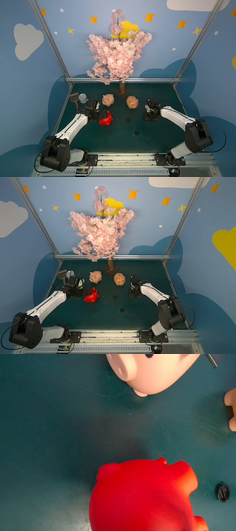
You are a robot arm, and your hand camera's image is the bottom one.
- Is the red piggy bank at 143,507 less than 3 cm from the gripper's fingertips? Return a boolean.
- true
